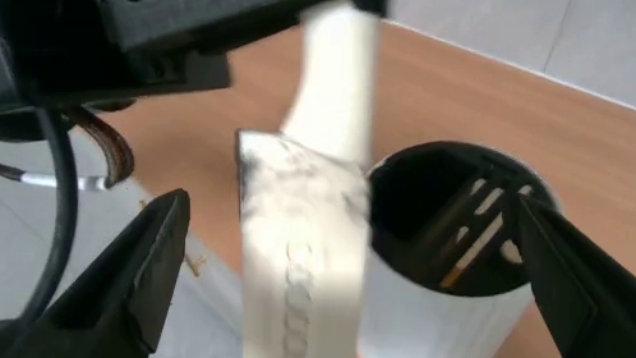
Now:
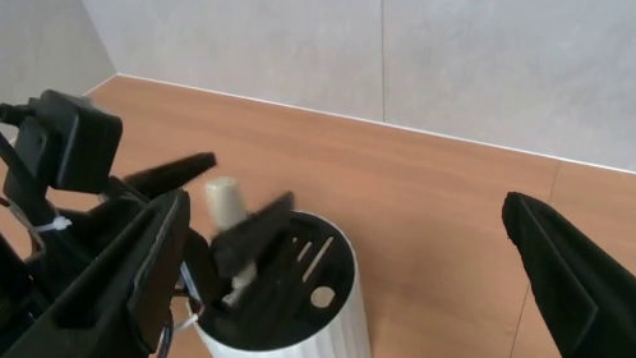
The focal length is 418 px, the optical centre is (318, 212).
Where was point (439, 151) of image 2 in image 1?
[605, 115]
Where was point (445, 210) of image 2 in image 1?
[604, 182]
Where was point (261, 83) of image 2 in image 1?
[404, 2]
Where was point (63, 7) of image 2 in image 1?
out of view
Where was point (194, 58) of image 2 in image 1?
out of view
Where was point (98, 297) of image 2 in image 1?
on the gripper
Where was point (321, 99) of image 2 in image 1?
[471, 30]
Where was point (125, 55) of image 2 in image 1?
out of view
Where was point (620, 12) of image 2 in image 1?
out of view
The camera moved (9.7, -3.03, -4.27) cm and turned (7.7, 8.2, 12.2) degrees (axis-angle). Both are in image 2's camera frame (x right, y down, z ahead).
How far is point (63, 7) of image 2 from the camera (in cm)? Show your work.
Match in image 1: out of view, so can't triangulate
Depth by eye ≈ 98.3 cm
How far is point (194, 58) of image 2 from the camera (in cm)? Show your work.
Match in image 1: out of view, so can't triangulate
Depth by eye ≈ 96.7 cm
